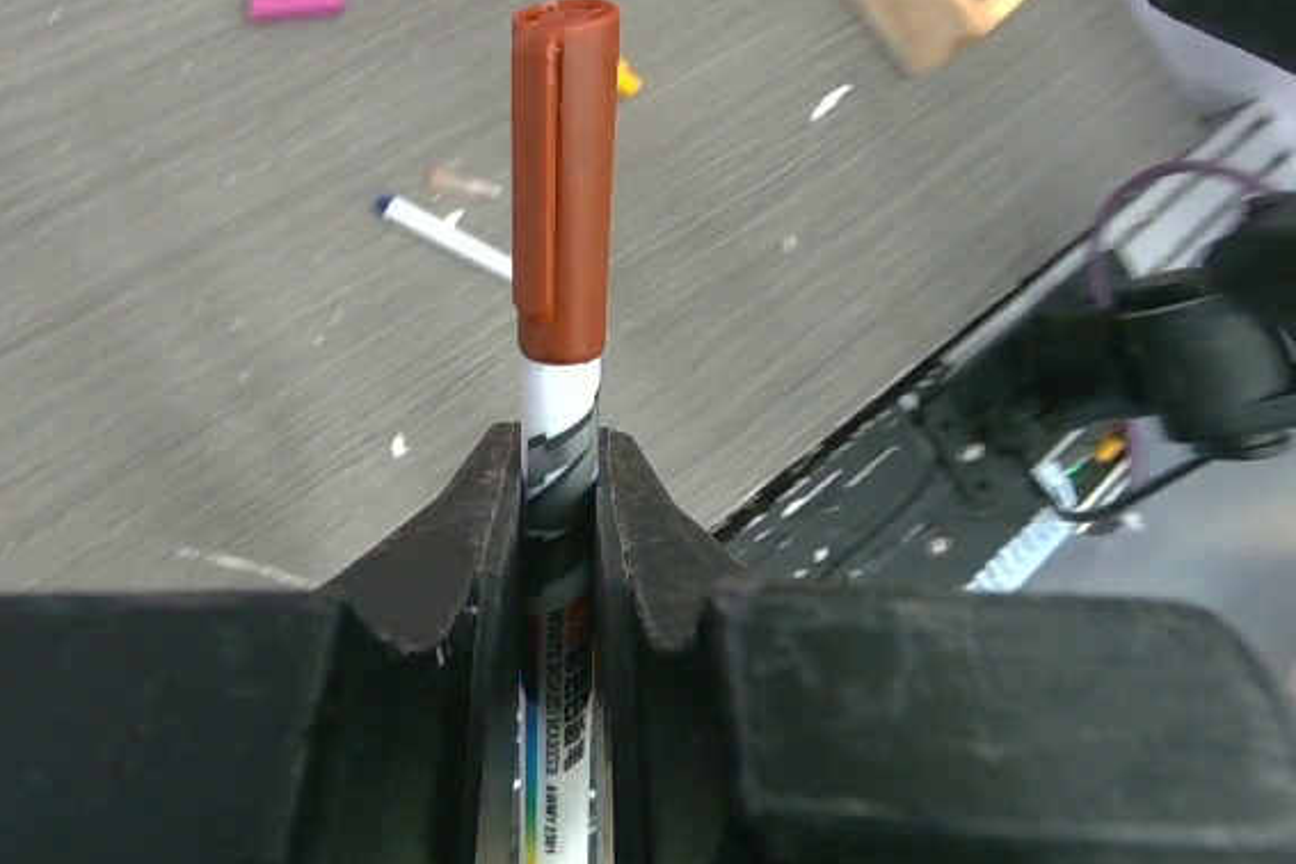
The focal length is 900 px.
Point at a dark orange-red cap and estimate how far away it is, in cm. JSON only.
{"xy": [568, 42], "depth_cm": 9.8}
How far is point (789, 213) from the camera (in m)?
0.485
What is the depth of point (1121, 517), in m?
0.535
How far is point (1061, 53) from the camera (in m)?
0.584
